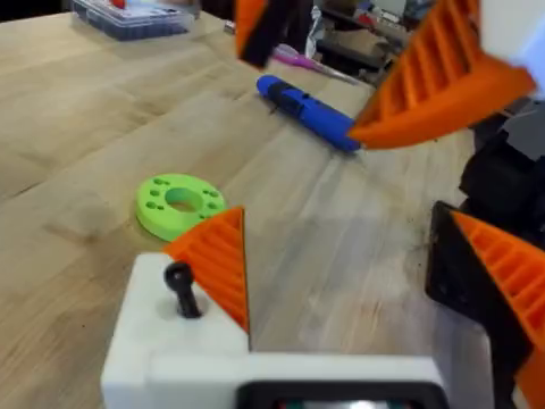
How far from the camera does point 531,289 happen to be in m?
0.161

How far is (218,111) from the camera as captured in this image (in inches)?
23.95

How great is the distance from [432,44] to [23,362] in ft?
0.942

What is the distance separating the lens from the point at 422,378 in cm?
9.9

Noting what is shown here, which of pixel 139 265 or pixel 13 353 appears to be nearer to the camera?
pixel 139 265

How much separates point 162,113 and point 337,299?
0.342 m

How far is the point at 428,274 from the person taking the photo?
0.456m

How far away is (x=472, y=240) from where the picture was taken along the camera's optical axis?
0.176m

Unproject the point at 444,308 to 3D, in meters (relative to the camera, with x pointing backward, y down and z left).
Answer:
(-0.429, 0.105, -0.173)

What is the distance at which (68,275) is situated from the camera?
1.026 feet

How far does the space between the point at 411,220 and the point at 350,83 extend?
462 mm

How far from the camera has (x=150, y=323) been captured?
0.121m

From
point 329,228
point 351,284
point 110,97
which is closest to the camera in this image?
point 351,284

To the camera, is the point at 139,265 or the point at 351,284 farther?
the point at 351,284

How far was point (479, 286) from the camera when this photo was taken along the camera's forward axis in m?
0.169

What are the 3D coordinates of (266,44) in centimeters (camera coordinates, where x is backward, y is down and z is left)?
(-22.6, -8.7, 0.4)

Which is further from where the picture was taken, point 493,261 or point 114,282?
point 114,282

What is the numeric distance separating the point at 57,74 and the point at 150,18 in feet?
0.836

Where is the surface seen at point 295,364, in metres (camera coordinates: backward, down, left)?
(-0.100, 0.038, -0.006)

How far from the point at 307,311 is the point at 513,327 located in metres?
0.228

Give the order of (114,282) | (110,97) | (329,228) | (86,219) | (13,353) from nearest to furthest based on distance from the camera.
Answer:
(13,353), (114,282), (86,219), (329,228), (110,97)

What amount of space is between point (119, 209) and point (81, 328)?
13.3cm

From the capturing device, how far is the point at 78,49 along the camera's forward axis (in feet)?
2.046
